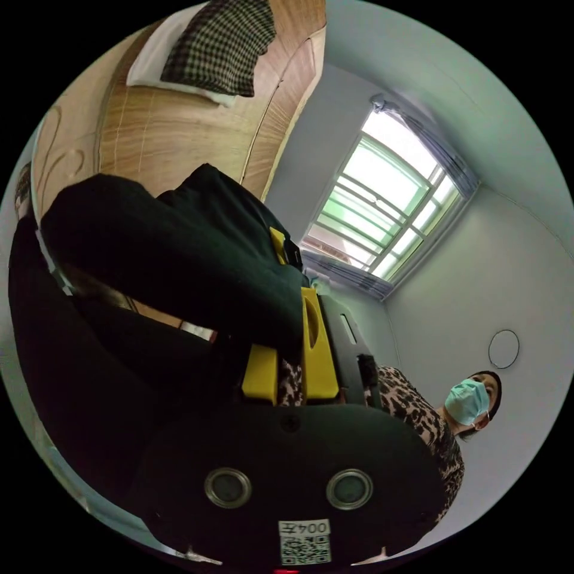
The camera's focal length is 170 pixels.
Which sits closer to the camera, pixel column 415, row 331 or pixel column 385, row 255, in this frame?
pixel column 415, row 331
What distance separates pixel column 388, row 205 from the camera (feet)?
7.5 feet
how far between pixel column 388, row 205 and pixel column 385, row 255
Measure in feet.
3.2 feet
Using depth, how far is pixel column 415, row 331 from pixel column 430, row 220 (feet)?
6.6 feet
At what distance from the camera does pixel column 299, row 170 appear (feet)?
6.9 feet
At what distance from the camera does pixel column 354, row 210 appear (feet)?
8.4 feet
